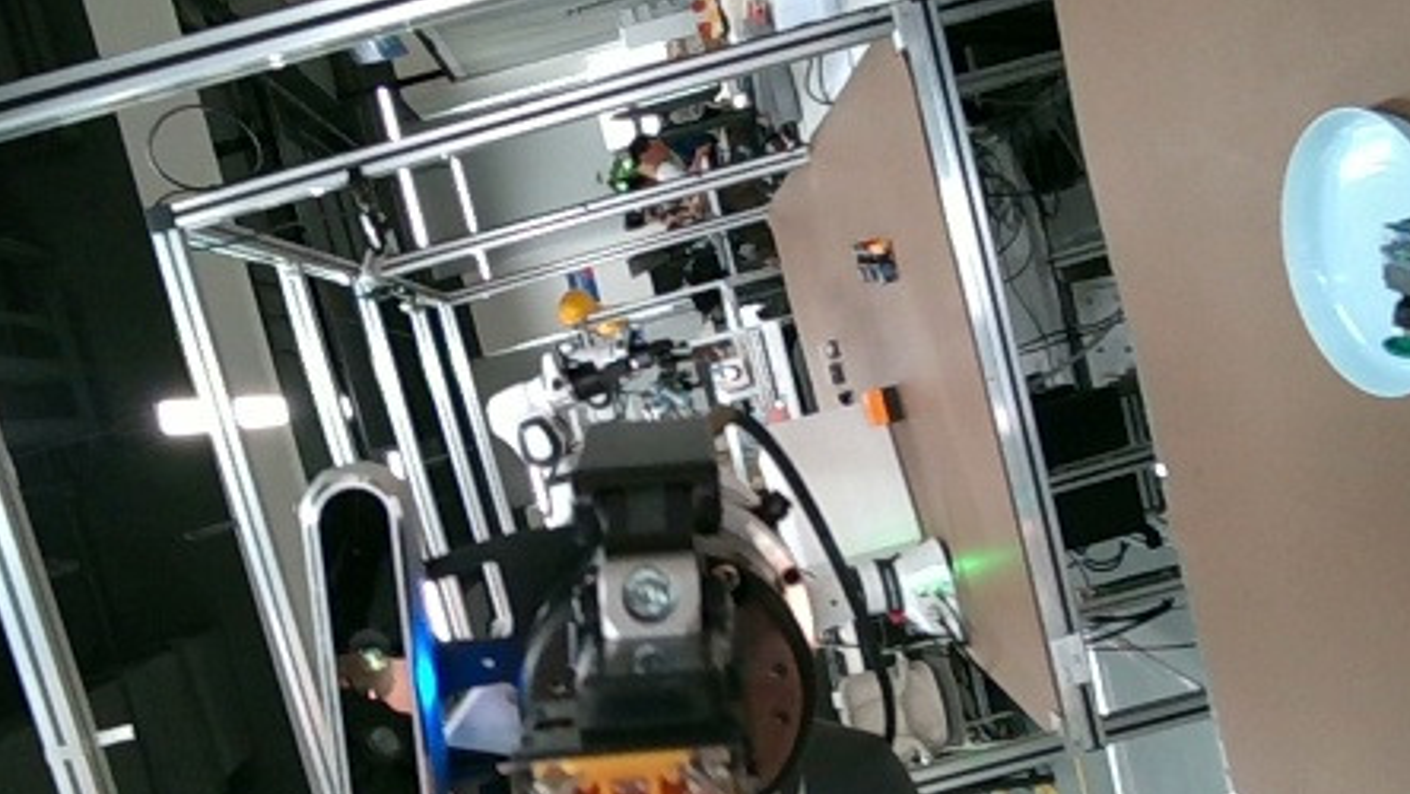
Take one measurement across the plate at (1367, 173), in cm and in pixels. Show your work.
Actual span ≈ 17.9 cm
Opposite edges: (1381, 112), (1381, 395)
Span in pixels = 395 - 112 = 283 px
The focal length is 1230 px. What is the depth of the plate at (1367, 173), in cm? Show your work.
Depth = focal length × actual span / span in pixels = 1230 × 17.9 / 283 = 77.8 cm
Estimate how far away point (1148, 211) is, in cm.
112.1
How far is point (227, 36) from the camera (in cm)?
118.6
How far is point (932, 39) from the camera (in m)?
1.840
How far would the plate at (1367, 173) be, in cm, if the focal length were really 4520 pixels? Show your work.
Depth = focal length × actual span / span in pixels = 4520 × 17.9 / 283 = 285.9 cm
